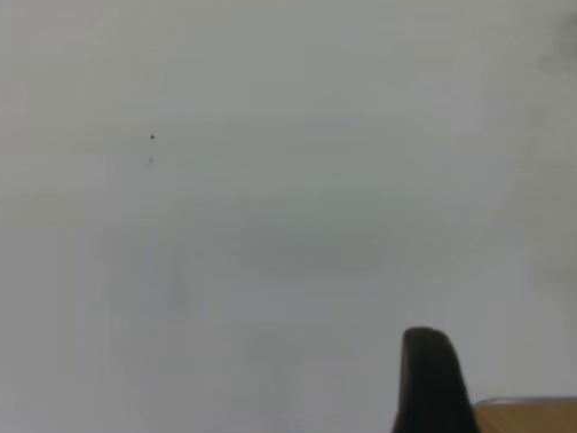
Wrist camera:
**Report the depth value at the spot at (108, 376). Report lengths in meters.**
Estimated at 0.475 m.

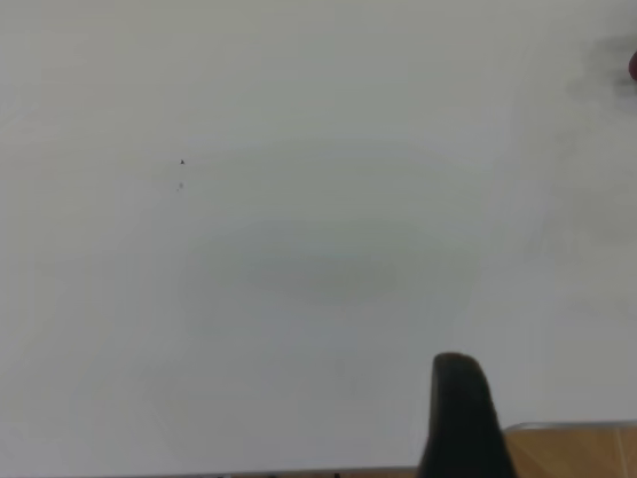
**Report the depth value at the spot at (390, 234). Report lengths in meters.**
Estimated at 0.518 m.

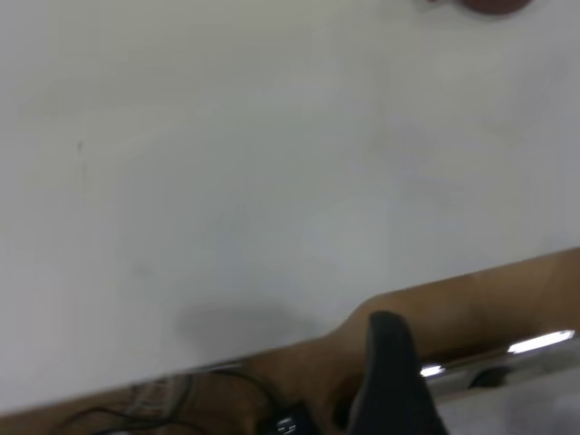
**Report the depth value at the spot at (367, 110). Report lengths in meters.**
Estimated at 0.537 m.

